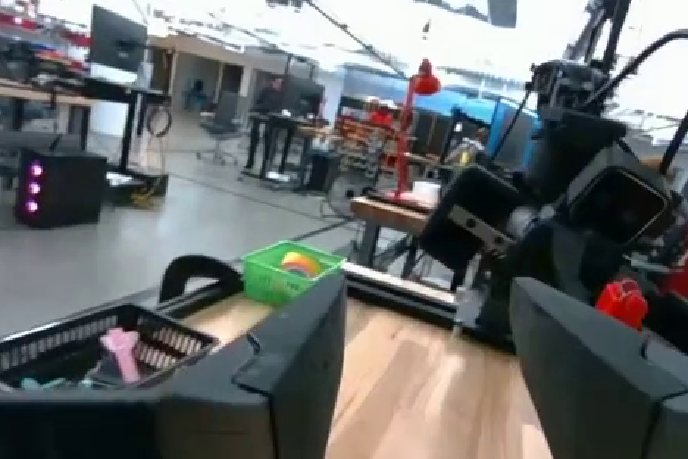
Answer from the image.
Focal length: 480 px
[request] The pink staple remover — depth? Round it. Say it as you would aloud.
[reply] Forty-three centimetres
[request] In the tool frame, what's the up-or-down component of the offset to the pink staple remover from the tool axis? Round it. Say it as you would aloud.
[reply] Down nineteen centimetres
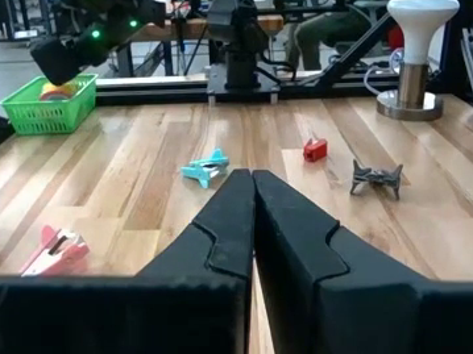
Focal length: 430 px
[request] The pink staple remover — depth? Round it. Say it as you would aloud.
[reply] Thirty-eight centimetres
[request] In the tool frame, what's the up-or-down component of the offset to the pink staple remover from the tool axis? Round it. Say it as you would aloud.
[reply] Down nineteen centimetres
